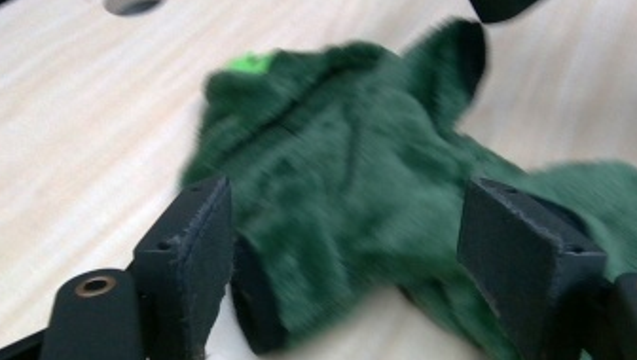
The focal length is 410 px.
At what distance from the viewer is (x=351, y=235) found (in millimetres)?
168

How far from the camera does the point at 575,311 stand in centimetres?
7.1

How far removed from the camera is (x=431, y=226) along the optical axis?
16.1cm

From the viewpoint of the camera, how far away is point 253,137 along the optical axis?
21.2 centimetres

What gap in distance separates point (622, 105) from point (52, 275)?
0.34 m

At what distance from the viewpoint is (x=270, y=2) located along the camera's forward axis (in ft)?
1.05

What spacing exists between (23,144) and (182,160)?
4.00 inches

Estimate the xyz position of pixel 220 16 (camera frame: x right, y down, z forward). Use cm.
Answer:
(-7.5, -12.6, 31.3)

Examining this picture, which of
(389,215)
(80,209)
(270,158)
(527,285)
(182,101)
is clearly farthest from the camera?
(182,101)

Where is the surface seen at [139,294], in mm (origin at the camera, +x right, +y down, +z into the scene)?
(-30, 19, 69)

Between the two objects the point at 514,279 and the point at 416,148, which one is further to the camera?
the point at 416,148

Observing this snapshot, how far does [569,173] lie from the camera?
0.19 m

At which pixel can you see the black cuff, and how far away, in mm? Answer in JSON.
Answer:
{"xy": [256, 304], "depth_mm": 163}

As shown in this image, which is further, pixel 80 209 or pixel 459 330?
pixel 80 209

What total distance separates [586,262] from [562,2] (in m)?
0.32

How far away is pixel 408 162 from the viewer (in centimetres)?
17.5

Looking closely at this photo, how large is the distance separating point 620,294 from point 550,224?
0.02m

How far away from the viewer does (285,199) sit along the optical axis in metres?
0.17
